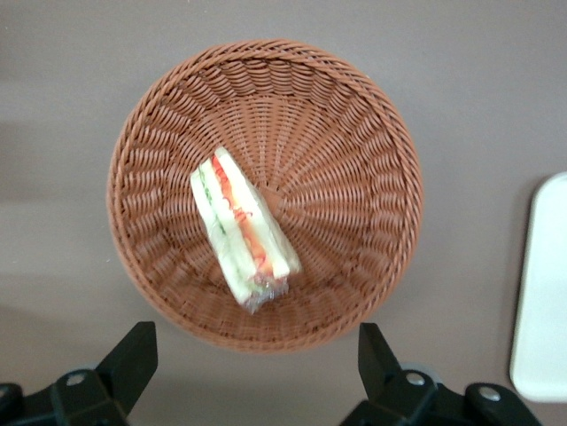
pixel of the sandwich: (241, 230)
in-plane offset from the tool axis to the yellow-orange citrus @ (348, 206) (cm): Not found
